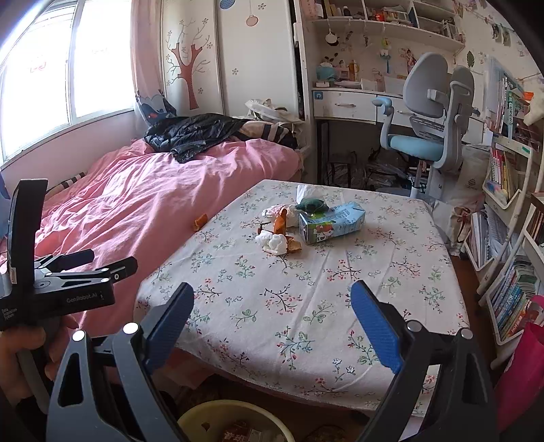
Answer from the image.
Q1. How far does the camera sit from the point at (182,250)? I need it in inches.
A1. 14.8 inches

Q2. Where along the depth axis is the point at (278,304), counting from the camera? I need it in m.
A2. 0.270 meters

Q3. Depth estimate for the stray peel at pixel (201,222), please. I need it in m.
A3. 0.452 meters

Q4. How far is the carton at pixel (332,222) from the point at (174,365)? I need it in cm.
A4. 45.0 centimeters

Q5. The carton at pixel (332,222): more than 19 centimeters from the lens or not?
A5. yes

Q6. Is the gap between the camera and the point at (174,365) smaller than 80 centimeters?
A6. yes

